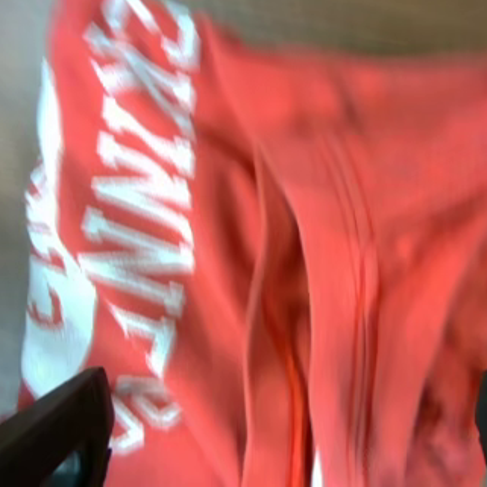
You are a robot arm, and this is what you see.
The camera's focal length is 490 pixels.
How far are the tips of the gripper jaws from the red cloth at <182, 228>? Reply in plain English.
The distance separating the red cloth at <182, 228> from the fingertips is 11.5 cm.
